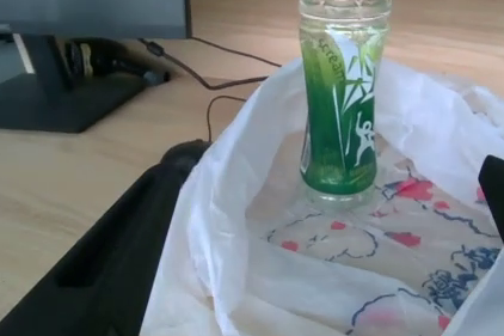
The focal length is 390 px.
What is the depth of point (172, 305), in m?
0.220
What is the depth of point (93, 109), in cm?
52.5
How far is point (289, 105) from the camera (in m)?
0.367
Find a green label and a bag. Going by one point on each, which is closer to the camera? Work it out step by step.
Green label: pixel (338, 164), depth ≈ 32.2 cm
Bag: pixel (366, 294), depth ≈ 25.6 cm
Depths: 25.6 < 32.2
Closer: bag
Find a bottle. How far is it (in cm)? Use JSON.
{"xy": [344, 0], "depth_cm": 25.7}
